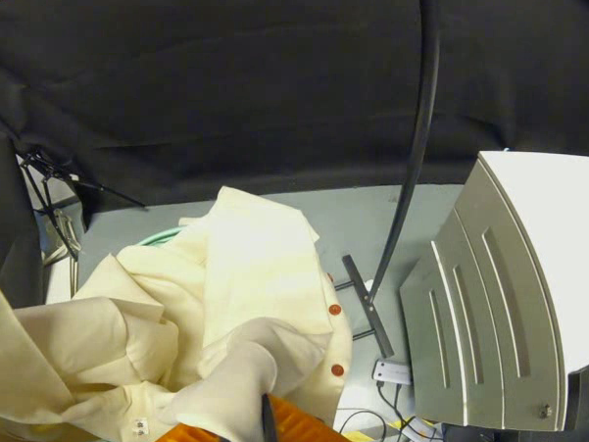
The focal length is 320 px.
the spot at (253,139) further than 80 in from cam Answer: no
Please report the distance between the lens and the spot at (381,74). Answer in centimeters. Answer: 70.7
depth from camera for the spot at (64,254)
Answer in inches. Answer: 35.8
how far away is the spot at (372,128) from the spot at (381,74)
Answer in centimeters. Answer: 20.5
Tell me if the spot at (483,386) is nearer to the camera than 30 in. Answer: yes
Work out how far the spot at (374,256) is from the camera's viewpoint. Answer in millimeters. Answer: 964
